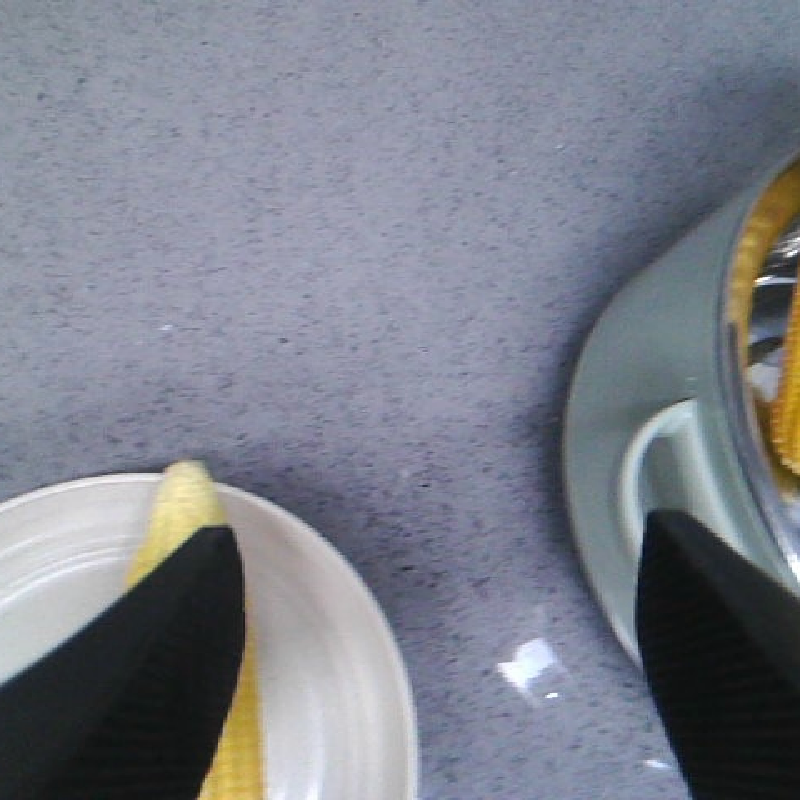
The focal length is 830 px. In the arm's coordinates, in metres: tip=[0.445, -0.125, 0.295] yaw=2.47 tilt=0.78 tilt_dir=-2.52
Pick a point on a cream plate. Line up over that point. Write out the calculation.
Cream plate: pixel (27, 570)
Spot straight below the gripper: (271, 644)
Offset right in the picture ≈ -0.087 m
Offset up in the picture ≈ 0.024 m
Picture right, in the arm's axes = (cos(yaw), sin(yaw)) = (cos(2.47), sin(2.47)) = (-0.783, 0.622)
Picture up, in the arm's axes = (-sin(yaw), cos(yaw)) = (-0.622, -0.783)
Move = offset right × picture right + offset up × picture up = -0.087 × (-0.783, 0.622) + 0.024 × (-0.622, -0.783) = (0.053, -0.073) m
Goal = tip + move = (0.445, -0.125) + (0.053, -0.073) = (0.498, -0.198) m
Length of the move = √(0.053² + (-0.073)²) = 0.090 m
Lined up before moving (within 0.02 m)? 0.090 ≥ 0.02, so no
